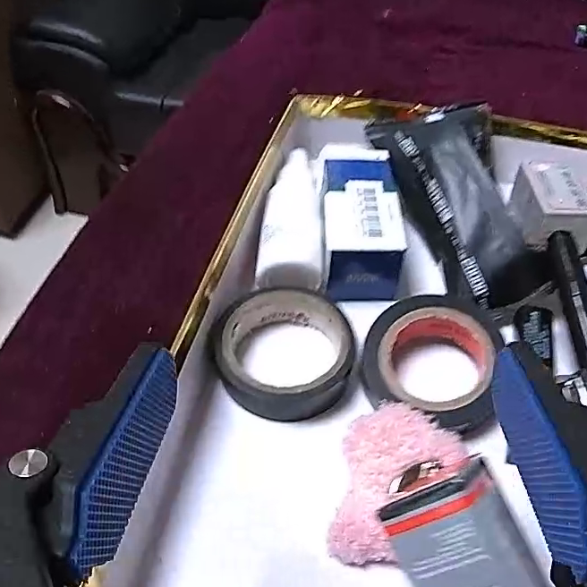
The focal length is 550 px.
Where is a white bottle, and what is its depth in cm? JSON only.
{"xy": [289, 246], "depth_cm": 24.2}
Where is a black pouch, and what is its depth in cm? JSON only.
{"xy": [453, 201], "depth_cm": 25.8}
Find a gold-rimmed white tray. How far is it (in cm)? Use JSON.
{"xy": [225, 540], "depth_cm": 16.6}
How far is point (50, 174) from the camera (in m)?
1.305
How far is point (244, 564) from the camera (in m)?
0.159
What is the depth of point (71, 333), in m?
0.231
